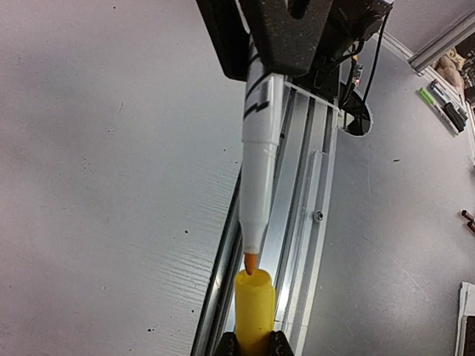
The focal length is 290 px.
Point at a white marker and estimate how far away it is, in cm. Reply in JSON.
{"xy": [260, 157], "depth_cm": 7.4}
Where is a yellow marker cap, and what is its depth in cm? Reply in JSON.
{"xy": [255, 315], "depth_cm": 8.0}
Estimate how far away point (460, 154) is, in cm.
56.1
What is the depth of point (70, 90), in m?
0.263
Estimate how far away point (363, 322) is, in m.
0.312
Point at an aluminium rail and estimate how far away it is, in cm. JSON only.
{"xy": [292, 207], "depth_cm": 31.8}
